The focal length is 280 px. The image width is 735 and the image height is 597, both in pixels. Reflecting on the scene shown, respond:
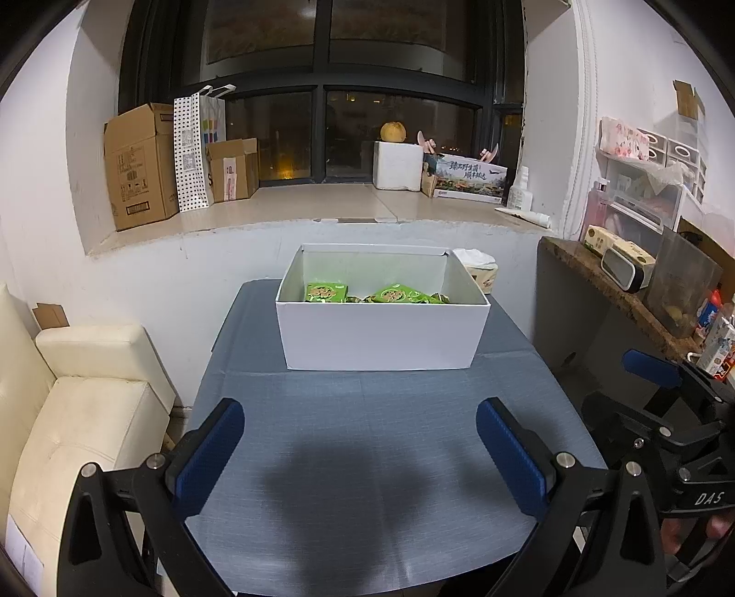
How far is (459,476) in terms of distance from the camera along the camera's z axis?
27.8 centimetres

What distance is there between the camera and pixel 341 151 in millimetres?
1006

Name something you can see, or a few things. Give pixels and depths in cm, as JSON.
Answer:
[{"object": "white box", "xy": [381, 333], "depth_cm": 37.3}, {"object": "blue table", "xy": [368, 436], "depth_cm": 32.5}]

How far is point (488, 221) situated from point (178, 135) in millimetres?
973

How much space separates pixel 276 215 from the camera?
2.112ft

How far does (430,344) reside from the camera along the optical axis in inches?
15.27

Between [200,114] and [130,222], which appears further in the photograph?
[130,222]

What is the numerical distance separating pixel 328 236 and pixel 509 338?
1.482ft

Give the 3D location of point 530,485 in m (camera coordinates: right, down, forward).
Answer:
(0.051, 0.050, 0.063)

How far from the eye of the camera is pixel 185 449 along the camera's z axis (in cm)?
7.1

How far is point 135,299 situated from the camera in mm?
625

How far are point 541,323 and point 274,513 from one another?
1.063 meters

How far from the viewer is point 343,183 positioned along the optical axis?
1036mm

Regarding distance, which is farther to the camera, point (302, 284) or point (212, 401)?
point (302, 284)

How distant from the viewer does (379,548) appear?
0.212m

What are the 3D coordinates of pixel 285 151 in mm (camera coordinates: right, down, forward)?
(-306, -669, 964)

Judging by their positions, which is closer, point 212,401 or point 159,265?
point 212,401

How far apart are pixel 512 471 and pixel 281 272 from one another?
0.663 meters
